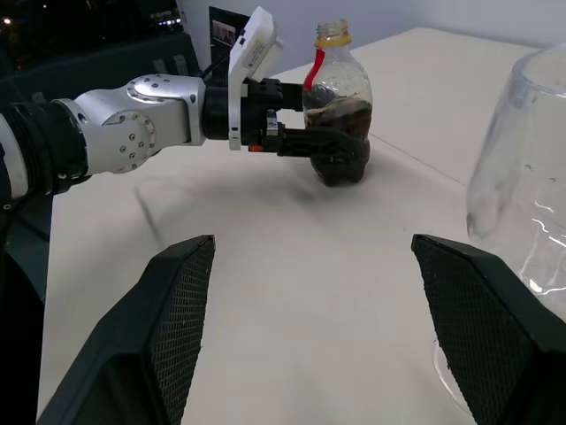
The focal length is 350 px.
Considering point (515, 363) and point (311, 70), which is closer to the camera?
point (515, 363)

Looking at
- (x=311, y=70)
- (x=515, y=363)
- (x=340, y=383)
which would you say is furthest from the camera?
(x=311, y=70)

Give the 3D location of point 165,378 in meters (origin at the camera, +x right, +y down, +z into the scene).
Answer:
(-0.021, 0.030, 0.064)

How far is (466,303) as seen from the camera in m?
0.074

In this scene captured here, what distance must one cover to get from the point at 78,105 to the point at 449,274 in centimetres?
29.7

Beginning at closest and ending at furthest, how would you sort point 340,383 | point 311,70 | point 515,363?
point 515,363 → point 340,383 → point 311,70

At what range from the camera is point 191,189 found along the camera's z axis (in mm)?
406

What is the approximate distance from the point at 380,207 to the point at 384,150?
0.101m

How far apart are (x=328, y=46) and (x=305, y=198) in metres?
0.143

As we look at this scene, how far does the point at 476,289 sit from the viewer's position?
0.071 m

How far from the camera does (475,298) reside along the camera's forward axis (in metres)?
0.071

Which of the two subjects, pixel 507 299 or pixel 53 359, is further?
pixel 53 359

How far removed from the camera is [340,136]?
326 mm

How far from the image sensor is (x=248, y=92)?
306 mm

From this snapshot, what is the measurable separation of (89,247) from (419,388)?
0.327 meters

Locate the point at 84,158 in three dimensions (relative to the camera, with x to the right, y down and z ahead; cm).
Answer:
(-15.3, -4.3, 27.3)

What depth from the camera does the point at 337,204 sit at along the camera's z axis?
347 mm

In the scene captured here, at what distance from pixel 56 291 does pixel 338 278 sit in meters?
0.260

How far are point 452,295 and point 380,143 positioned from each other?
14.19 inches

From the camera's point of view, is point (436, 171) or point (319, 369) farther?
point (436, 171)

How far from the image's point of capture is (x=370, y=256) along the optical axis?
0.290m

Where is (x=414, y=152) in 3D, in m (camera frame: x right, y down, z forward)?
(0.152, -0.068, 0.393)

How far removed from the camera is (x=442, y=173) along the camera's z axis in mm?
361
